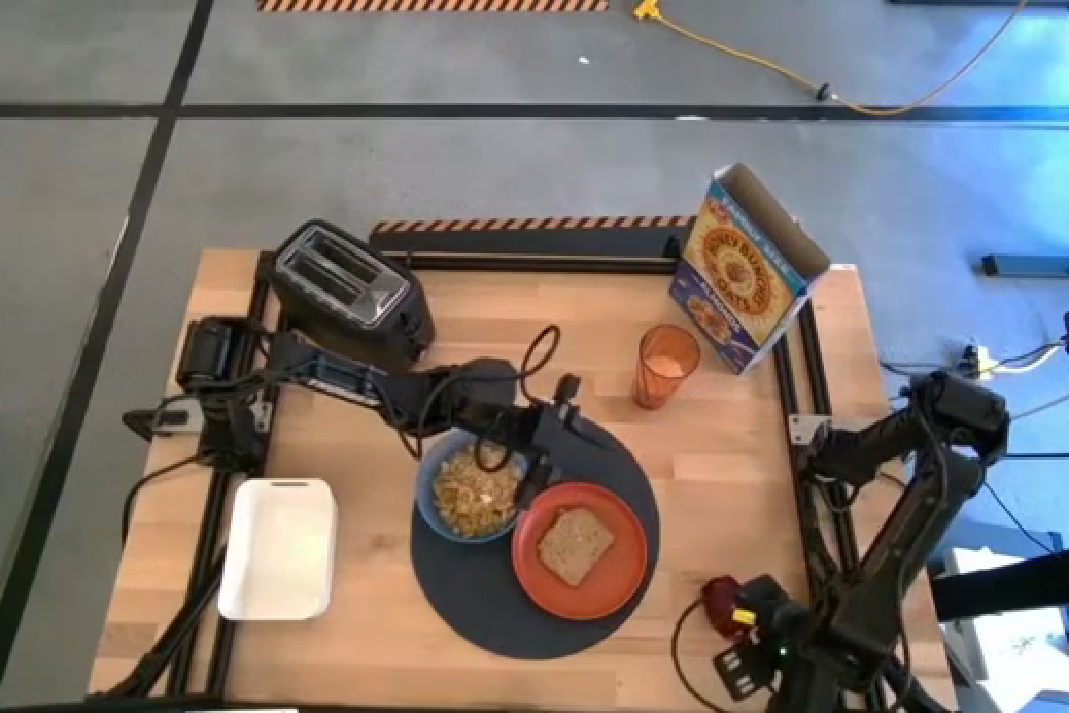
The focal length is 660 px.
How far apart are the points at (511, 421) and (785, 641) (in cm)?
41.1
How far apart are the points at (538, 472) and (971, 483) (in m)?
0.452
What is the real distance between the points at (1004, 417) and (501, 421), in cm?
53.7
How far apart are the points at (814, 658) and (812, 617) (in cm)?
4.6
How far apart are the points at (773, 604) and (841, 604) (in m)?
0.161
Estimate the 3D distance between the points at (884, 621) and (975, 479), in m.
0.165
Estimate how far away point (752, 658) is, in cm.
81.9
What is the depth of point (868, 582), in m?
0.656
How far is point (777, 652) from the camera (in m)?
0.785
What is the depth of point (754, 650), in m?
0.817
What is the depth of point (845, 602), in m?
0.659
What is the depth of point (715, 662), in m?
0.799
